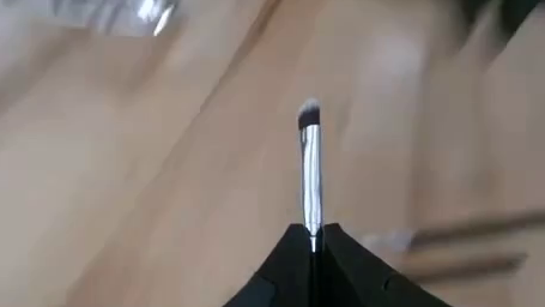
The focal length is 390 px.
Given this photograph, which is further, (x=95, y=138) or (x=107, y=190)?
(x=95, y=138)

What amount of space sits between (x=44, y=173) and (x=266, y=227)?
0.414 feet

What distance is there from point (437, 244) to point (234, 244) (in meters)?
0.10

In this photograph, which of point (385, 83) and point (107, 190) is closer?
point (107, 190)

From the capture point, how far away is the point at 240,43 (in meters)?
0.32

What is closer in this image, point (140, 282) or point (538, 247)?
point (140, 282)

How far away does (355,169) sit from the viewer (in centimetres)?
22.5

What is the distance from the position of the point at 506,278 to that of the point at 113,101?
25.0 cm

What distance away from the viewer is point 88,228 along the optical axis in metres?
0.19

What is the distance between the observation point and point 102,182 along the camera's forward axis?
0.21 m

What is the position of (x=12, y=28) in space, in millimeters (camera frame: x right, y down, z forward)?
(-209, -100, 320)

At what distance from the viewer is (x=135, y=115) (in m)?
0.25

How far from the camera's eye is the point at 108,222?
19.3cm

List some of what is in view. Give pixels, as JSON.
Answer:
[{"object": "silver ferrule", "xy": [312, 218]}, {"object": "thin makeup brush", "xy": [310, 164]}]

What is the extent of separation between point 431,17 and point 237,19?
18.0 cm

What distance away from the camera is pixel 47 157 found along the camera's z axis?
0.729 feet

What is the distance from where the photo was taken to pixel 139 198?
20.4 cm

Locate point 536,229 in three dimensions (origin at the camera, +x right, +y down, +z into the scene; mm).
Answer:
(140, 40, 200)
